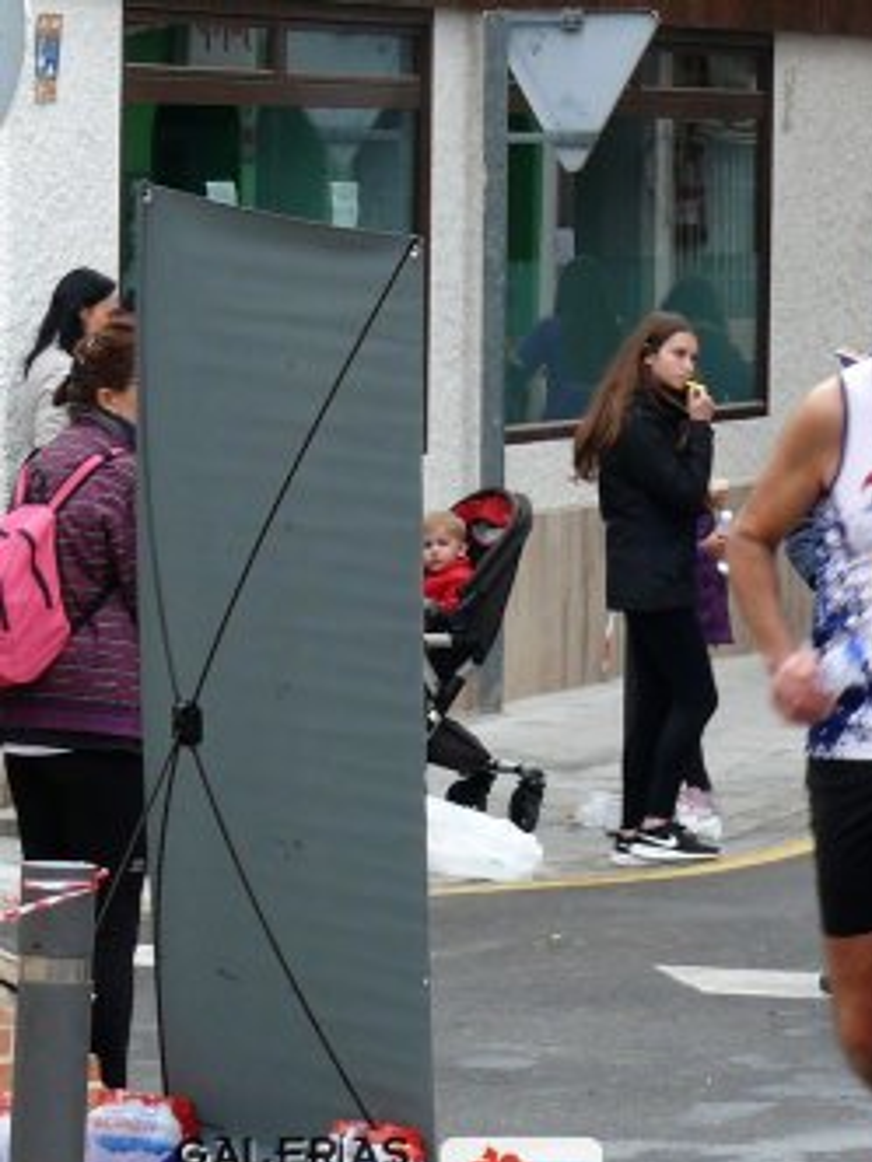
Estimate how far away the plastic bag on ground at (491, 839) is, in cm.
1446.1
